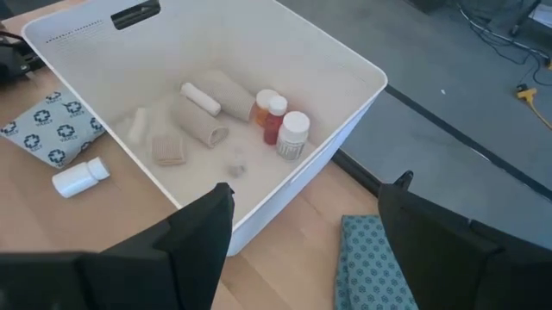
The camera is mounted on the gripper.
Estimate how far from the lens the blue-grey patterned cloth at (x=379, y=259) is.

41.7 centimeters

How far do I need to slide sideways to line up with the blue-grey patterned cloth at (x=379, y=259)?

right 14.3 centimeters

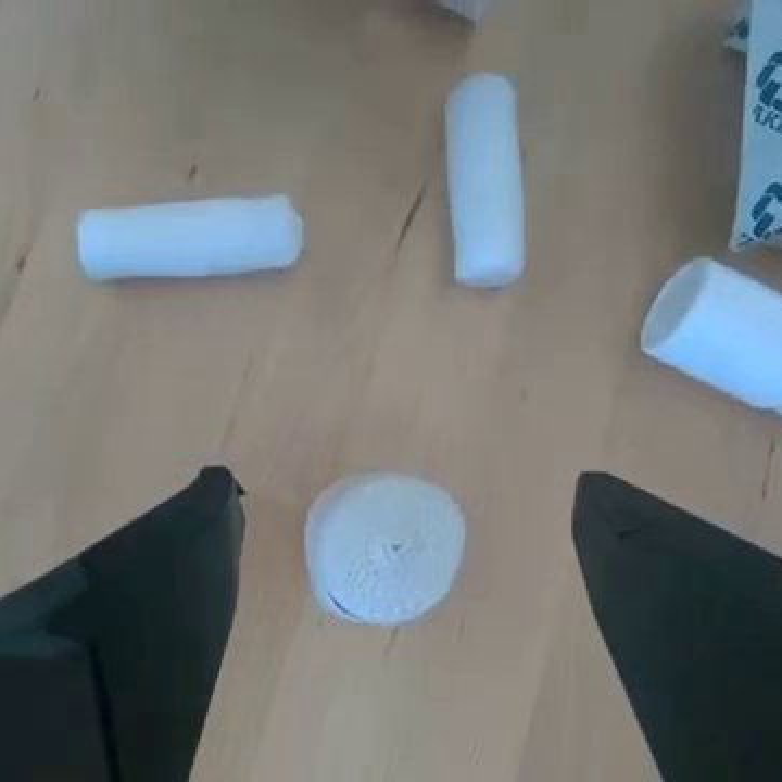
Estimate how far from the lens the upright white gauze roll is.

21.4 centimeters

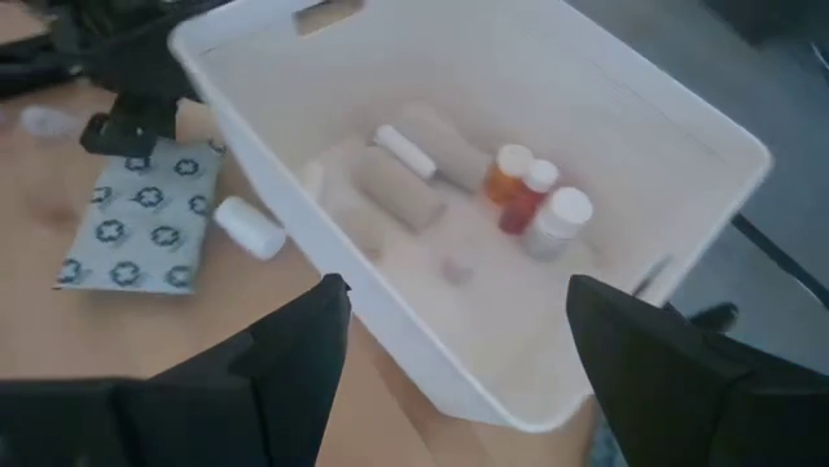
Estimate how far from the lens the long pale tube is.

49.5 centimeters

